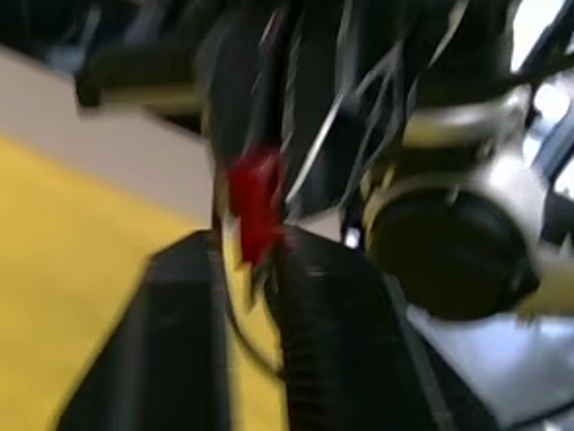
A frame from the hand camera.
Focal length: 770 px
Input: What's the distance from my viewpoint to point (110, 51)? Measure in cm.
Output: Maybe 18.2 centimeters.
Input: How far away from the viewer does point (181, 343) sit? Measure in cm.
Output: Estimated at 7.1 centimeters.
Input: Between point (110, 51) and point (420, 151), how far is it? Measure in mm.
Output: They're about 167 millimeters apart.
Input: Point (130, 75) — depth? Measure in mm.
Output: Estimated at 180 millimeters.
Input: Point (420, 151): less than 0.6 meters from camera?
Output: yes
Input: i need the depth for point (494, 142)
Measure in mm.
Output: I'd estimate 317 millimeters.
